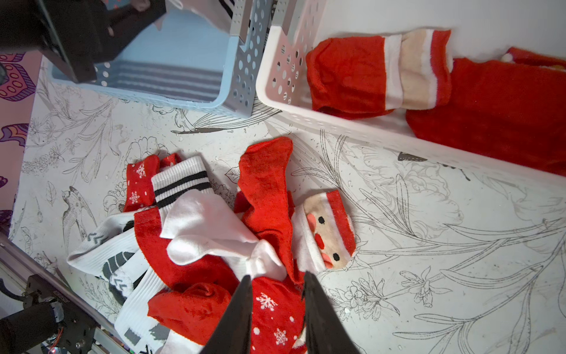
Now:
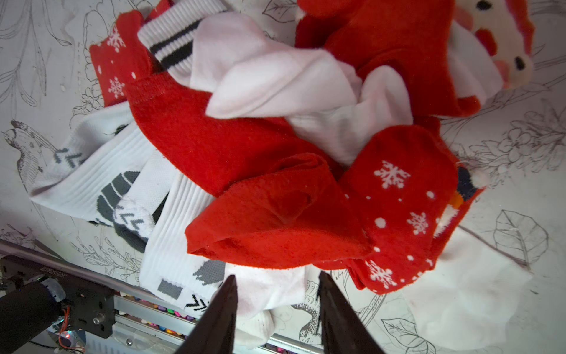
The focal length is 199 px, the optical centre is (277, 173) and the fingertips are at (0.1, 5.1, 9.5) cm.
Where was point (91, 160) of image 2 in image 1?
[107, 243]
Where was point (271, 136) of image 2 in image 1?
[202, 263]
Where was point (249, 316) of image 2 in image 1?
out of view
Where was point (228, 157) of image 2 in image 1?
[178, 268]
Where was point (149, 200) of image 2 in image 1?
[133, 273]
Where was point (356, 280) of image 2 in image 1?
out of view
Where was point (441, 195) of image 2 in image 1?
[298, 321]
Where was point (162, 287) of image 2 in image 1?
[127, 334]
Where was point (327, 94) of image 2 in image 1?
[233, 251]
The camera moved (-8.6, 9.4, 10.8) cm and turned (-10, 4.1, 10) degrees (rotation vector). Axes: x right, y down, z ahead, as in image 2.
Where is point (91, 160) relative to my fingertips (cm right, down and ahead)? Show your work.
In image 1: (107, 243)
Lens distortion: small, but non-square pixels can throw off triangulation
Depth ≈ 16.5 cm
Right of the camera ≈ -15.5 cm
Down from the camera ≈ -0.9 cm
Offset = (right, down, depth) - fingertips = (-15.5, -0.9, 16.5) - (0.1, 5.1, 9.5) = (-15.6, -6.0, 7.0) cm
Would closing now pinch that exact spot? no
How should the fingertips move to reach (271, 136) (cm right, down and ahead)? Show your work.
In image 1: (202, 263)
Lens distortion: small, but non-square pixels can throw off triangulation
Depth ≈ 13.3 cm
Right of the camera ≈ -0.4 cm
Down from the camera ≈ -2.3 cm
Offset = (right, down, depth) - fingertips = (-0.4, -2.3, 13.3) - (0.1, 5.1, 9.5) = (-0.5, -7.4, 3.8) cm
Would closing now pinch that exact spot? no
